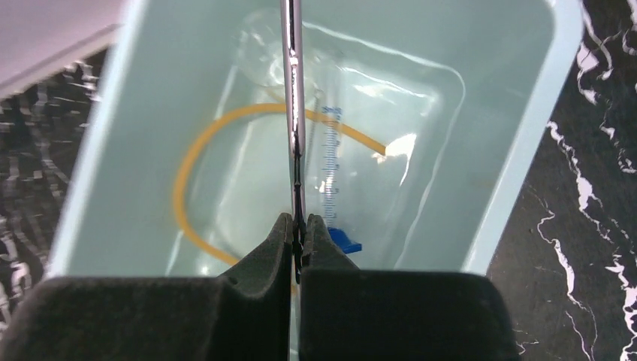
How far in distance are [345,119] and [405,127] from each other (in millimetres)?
53

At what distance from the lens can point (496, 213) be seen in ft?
0.484

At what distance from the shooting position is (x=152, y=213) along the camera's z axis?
235 millimetres

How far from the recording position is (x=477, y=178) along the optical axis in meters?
0.174

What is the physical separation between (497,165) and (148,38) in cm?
19.2

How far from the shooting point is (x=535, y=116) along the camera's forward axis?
0.472 ft

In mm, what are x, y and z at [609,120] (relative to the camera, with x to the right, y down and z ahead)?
(242, -53, 269)

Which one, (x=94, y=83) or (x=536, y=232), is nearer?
(x=536, y=232)

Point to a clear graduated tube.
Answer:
(329, 162)

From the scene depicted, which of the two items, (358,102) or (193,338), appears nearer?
(193,338)

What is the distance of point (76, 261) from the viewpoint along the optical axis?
186mm

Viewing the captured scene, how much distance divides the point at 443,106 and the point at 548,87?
13.9 cm

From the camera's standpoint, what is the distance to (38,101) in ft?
1.112

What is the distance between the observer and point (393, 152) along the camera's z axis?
28.8 centimetres

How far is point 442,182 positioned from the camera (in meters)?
0.244

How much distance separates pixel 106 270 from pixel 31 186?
222 mm

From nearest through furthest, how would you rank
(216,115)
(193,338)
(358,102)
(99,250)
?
(193,338) < (99,250) < (216,115) < (358,102)

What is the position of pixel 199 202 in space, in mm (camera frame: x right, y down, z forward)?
(-105, 17, 286)

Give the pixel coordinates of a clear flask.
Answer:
(259, 49)
